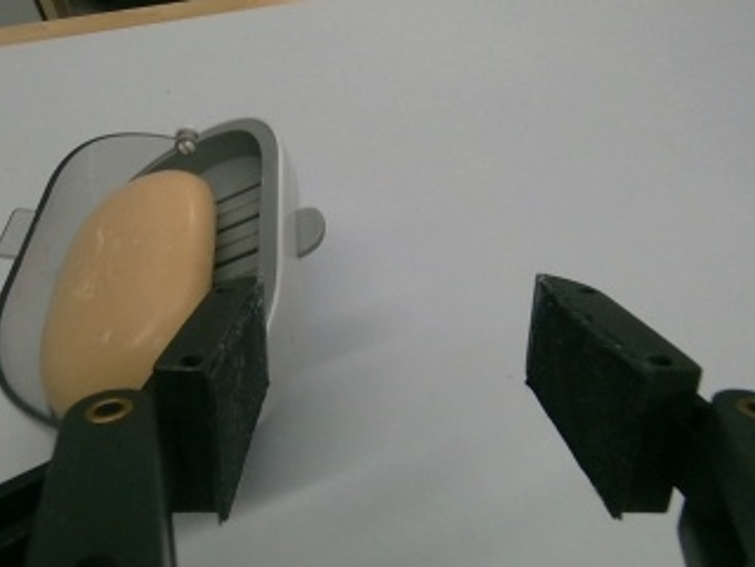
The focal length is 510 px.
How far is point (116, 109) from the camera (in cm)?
29.4
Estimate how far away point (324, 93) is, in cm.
31.1
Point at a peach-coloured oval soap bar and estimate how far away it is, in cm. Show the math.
Pixel: (133, 279)
Edges: (47, 399), (200, 177)
Size in pixels = √((200 − 47)² + (399 − 177)²) = 270 px
Physical size ≈ 8.3 cm
Depth = focal length × physical size / size in pixels = 510 × 8.3 / 270 = 15.7 cm
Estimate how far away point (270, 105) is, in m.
0.302
